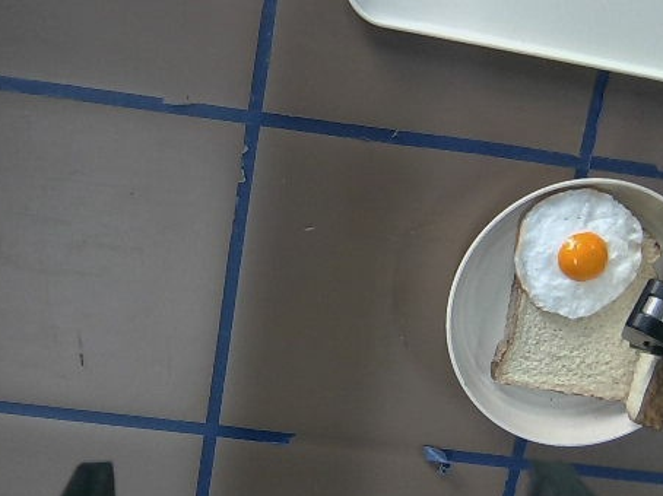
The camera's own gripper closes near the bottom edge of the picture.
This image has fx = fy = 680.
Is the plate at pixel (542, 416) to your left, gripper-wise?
No

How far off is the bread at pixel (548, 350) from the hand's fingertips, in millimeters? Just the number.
388

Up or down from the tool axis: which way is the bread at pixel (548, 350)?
down

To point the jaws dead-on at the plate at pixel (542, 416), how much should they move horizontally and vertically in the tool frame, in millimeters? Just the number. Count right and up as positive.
(199, -116)

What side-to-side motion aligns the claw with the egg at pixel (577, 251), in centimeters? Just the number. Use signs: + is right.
20.4

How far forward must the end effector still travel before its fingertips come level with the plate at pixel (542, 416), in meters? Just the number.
0.339

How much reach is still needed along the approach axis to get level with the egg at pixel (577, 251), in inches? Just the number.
12.1

